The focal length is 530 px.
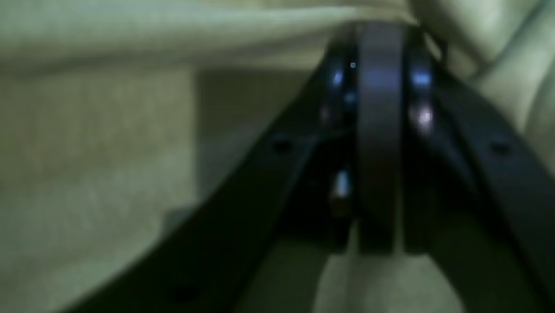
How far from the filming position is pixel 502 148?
7.5cm

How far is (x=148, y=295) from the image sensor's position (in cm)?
6.1

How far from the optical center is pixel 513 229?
6.1 centimetres

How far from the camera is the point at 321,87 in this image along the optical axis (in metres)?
0.092

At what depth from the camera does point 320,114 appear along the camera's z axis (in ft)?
0.285

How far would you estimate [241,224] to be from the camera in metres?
0.069

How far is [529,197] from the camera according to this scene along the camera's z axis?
0.065m

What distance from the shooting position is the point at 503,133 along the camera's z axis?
7.7 centimetres

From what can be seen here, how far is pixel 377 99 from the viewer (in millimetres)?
86
